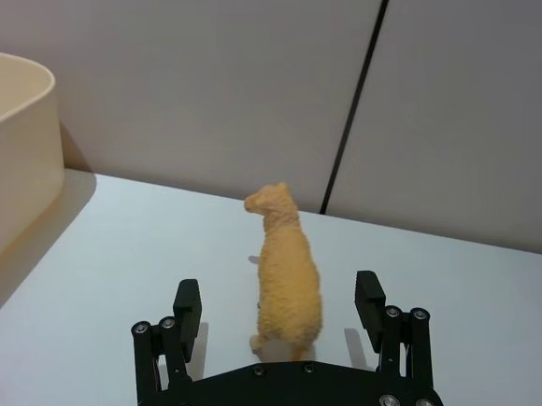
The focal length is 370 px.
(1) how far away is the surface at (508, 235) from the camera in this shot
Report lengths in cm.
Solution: 32.6
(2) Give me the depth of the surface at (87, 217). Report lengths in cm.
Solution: 25.0
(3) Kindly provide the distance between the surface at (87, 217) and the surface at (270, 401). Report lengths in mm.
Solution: 198
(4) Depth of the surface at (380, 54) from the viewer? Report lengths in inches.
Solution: 9.9
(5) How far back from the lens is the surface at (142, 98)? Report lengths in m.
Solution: 0.284
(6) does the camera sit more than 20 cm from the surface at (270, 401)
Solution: No
